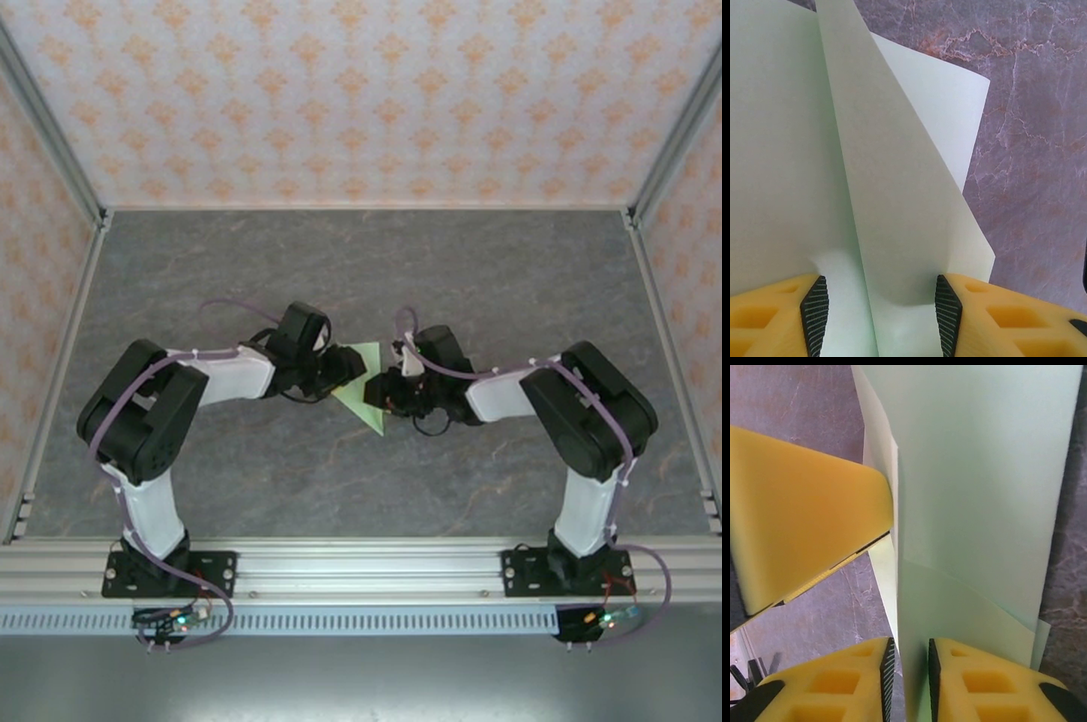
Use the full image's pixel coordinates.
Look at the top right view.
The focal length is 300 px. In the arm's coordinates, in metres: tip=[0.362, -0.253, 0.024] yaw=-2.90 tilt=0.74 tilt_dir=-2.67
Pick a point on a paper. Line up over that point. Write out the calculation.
Paper: at (775, 161)
Going straight down, the gripper lands at: (867, 277)
Error right in the picture ≈ -0.023 m
Error up in the picture ≈ 0.043 m
Picture right, in the arm's axes = (cos(yaw), sin(yaw)) = (cos(-2.90), sin(-2.90)) = (-0.971, -0.239)
Picture up, in the arm's axes = (-sin(yaw), cos(yaw)) = (0.239, -0.971)
Move = error right * picture right + error up * picture up = -0.023 * (-0.971, -0.239) + 0.043 * (0.239, -0.971) = (0.033, -0.036) m
Goal = tip + move = (0.362, -0.253) + (0.033, -0.036) = (0.395, -0.289) m
Length of the move = sqrt(0.033^2 + (-0.036)^2) = 0.049 m
Lined up to begin with (within 0.02 m)? 0.049 >= 0.02, so no
